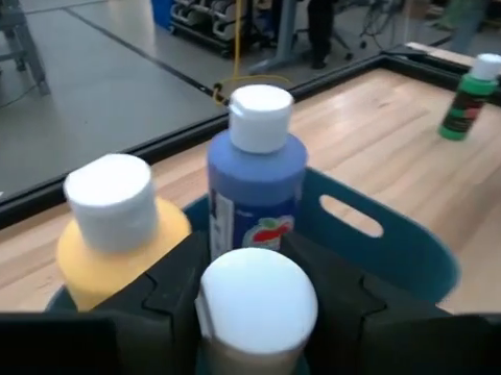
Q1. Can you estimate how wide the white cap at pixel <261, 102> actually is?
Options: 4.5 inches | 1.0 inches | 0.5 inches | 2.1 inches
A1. 1.0 inches

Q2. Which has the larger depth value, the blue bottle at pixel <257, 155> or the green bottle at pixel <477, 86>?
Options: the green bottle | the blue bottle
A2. the green bottle

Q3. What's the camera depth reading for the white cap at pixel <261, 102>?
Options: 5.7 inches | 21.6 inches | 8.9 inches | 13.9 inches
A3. 5.7 inches

